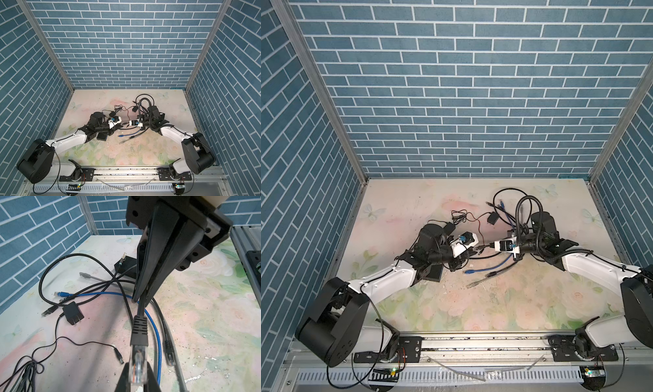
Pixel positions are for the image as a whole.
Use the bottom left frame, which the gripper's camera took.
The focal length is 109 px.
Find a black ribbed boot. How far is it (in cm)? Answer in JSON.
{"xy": [139, 332], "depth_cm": 8.1}
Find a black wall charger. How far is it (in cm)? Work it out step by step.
Position in the image: (73, 313)
Edge pixels: (67, 304), (78, 321)
Span in pixels = √((78 − 67)² + (321 − 304)²) = 20 px
Real span ≈ 5.4 cm
Depth = focal length × real span / span in pixels = 109 × 5.4 / 20 = 29.4 cm
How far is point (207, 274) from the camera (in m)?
0.339
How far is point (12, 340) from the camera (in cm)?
28.8
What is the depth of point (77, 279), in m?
0.411
